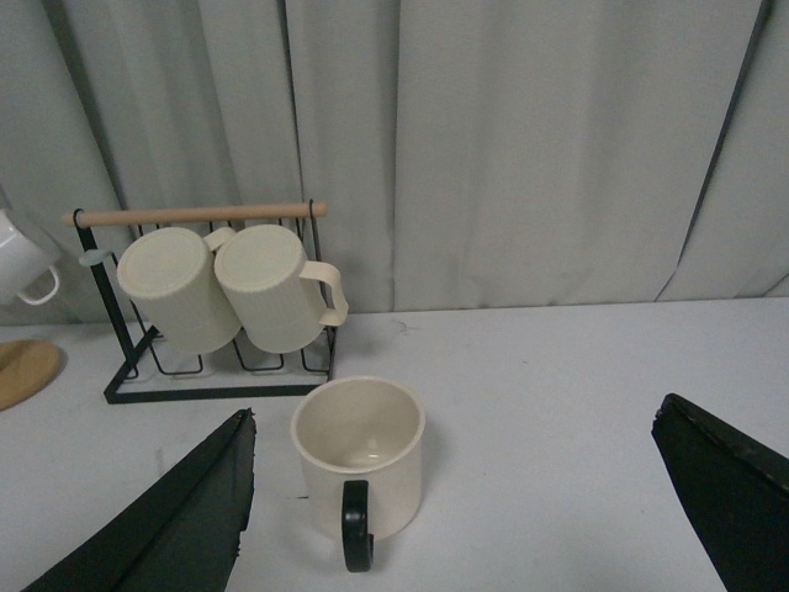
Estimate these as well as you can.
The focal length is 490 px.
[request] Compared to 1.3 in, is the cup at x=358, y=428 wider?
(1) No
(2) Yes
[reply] 2
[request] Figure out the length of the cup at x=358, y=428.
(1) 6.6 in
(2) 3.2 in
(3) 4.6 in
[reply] 3
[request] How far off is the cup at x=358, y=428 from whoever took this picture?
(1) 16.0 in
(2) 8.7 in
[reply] 1
